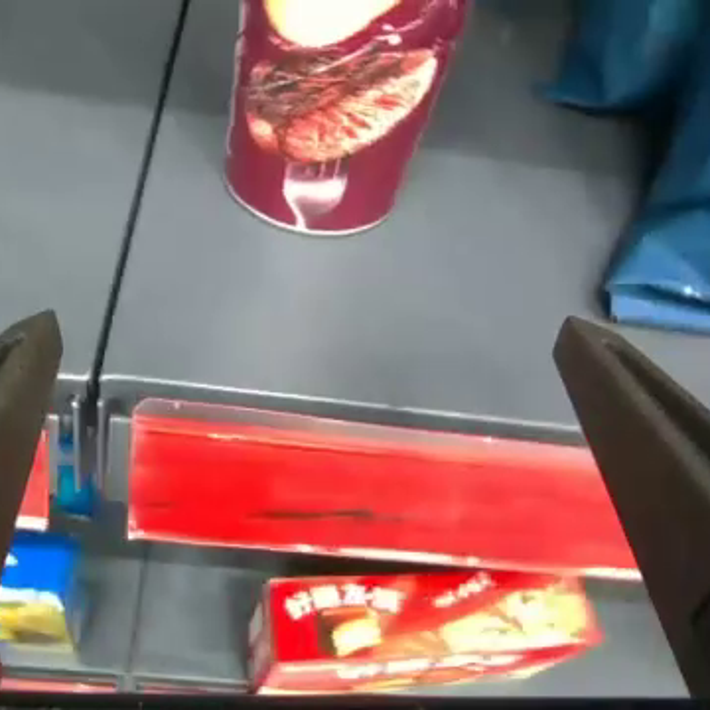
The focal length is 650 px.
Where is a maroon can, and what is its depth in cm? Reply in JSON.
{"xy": [342, 60], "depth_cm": 17.6}
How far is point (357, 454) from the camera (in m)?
0.185
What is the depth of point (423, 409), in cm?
19.0
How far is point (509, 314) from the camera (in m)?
0.216
